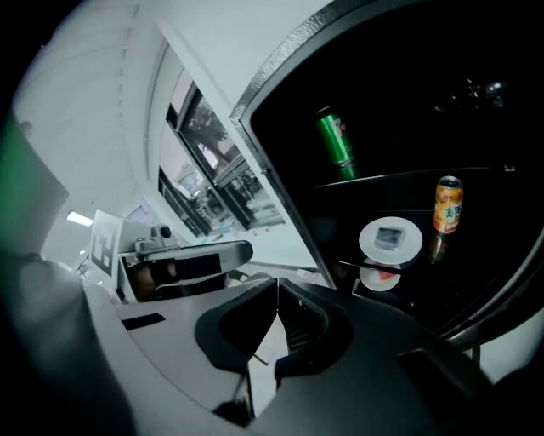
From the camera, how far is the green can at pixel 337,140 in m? roughly 0.217 m
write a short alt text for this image a fisheye view of a black gripper in front of a dark shelf with cans and white plates, beside a bright room with windows.
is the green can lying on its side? no, it's upright
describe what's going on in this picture a wide, distorted view looks past a dark gripper toward a black shelf or cabinet holding a green can, an orange can and some white plates. to the left is a bright white room with large windows and some equipment on a pale surface.
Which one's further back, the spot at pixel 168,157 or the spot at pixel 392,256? the spot at pixel 168,157
